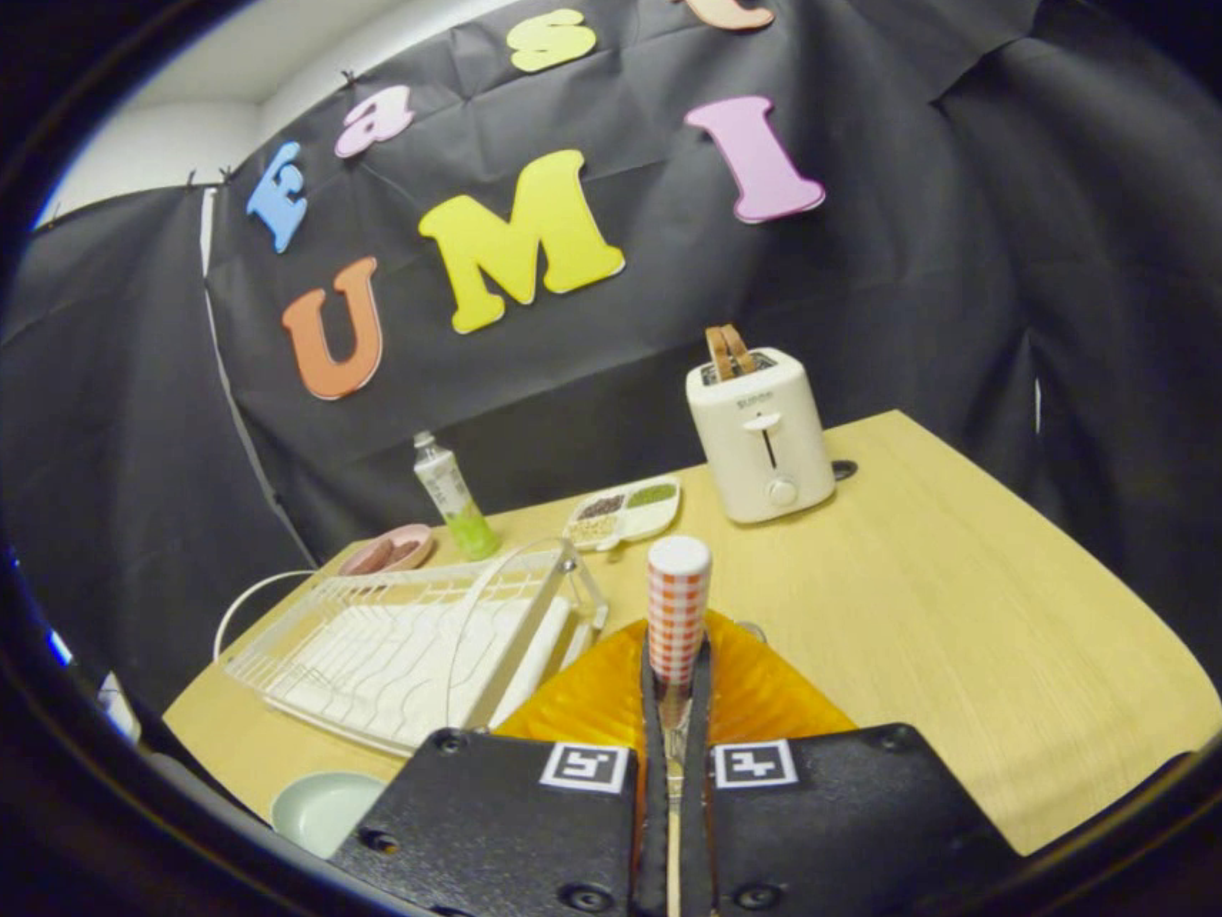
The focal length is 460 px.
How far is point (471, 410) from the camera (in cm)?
80.7
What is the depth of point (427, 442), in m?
0.57
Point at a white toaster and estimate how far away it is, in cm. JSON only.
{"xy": [751, 409], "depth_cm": 42.4}
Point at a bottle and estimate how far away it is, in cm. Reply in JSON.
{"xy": [440, 473], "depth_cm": 56.3}
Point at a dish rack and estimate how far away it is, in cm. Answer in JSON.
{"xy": [396, 656], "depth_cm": 36.0}
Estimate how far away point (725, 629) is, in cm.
12.1
